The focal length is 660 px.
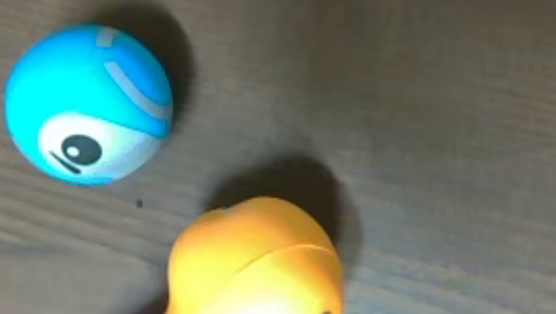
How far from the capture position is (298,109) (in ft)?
0.918

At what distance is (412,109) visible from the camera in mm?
275

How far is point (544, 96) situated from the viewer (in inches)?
10.57

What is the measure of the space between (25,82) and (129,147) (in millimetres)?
41

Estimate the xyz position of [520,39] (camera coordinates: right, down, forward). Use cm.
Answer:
(10.3, -5.0, 27.0)

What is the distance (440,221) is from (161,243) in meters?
0.117

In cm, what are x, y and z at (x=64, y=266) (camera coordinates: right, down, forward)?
(-8.9, 4.6, 29.0)

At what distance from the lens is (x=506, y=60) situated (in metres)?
0.271

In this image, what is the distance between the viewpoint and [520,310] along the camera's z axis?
268mm

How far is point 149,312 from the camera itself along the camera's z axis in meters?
0.285

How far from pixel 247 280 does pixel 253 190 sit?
0.069 meters

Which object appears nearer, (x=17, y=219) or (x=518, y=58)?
(x=518, y=58)

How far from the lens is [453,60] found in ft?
0.896

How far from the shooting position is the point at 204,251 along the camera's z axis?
9.00 inches

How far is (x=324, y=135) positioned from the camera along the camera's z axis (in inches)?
10.96

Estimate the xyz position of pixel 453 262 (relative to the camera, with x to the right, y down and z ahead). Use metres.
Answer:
(0.074, 0.044, 0.272)

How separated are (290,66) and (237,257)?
95mm

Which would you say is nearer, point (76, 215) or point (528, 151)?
point (528, 151)

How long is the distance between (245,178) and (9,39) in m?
0.118

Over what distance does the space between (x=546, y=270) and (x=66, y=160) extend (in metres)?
0.193
